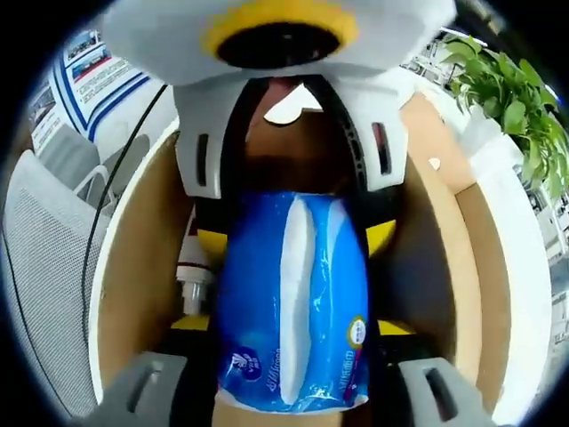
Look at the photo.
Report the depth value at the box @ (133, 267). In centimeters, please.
7.4

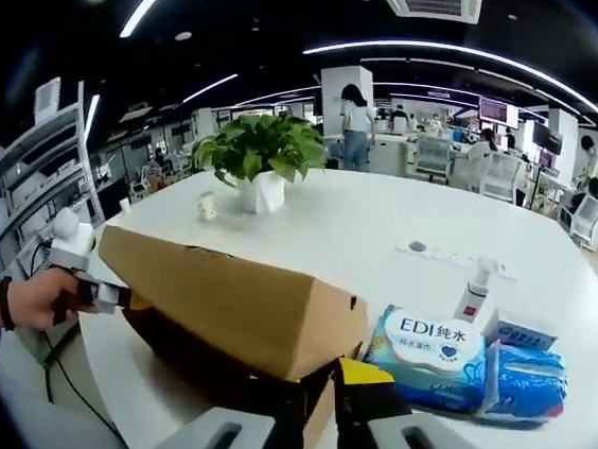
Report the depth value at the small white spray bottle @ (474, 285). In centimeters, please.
19.5

